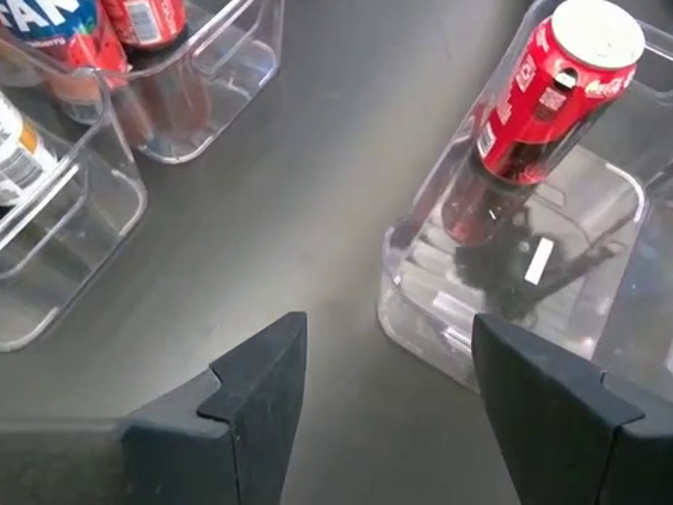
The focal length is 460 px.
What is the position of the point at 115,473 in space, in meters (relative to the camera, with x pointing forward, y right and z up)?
(0.036, -0.017, -0.017)

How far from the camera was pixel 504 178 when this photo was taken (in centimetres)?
36.4

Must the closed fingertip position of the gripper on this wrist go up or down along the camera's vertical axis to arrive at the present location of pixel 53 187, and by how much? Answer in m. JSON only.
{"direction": "up", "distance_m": 0.053}

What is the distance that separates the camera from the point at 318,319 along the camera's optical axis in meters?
0.318

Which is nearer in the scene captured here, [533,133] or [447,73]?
[533,133]

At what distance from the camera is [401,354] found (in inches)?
12.28

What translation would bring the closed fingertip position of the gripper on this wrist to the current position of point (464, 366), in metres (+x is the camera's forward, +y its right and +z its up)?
(0.200, 0.075, -0.058)

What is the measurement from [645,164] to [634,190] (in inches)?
0.93

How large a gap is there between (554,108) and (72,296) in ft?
1.128

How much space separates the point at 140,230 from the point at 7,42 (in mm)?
143

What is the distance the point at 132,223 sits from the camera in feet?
1.106

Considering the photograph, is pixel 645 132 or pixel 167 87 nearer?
pixel 167 87

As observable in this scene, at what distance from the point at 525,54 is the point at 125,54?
31.9cm

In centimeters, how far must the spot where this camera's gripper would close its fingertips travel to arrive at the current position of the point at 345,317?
21.2

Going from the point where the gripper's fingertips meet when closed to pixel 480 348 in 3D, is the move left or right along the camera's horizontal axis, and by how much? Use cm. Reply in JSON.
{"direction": "right", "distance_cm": 1.9}

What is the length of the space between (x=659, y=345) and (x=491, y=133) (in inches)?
7.86

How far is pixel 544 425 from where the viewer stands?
0.073 m

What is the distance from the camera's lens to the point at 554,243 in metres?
0.351

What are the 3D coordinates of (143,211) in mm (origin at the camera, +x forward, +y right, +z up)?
(342, -144, 31)

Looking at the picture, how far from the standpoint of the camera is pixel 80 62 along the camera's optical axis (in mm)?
330

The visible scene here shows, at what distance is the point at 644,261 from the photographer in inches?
13.76

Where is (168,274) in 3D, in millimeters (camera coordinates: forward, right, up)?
(325, -119, -15)

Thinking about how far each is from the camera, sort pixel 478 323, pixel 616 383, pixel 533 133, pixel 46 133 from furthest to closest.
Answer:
pixel 46 133 > pixel 533 133 > pixel 478 323 > pixel 616 383

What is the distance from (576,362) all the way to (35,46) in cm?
37.3

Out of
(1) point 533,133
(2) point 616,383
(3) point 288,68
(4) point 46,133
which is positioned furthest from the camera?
(3) point 288,68

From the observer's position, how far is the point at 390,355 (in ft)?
1.020

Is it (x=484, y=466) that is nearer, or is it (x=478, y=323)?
(x=478, y=323)
